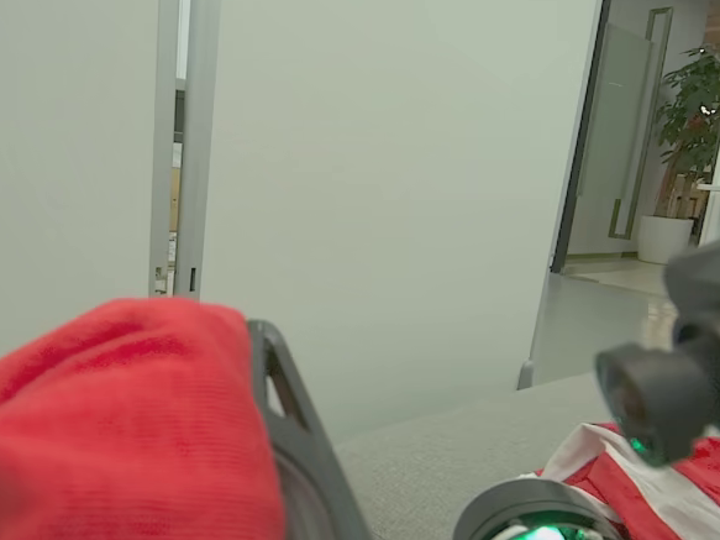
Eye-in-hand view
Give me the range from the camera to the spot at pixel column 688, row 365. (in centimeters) approximately 10.0cm
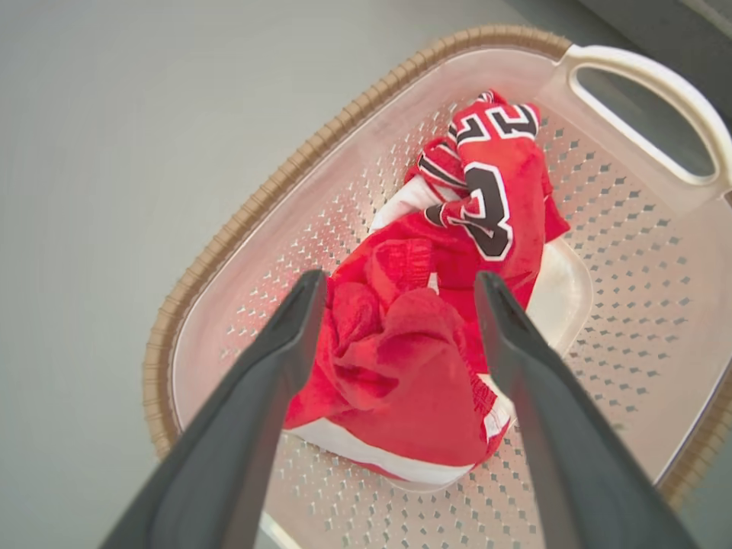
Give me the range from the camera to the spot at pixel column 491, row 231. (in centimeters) approximately 22.6cm
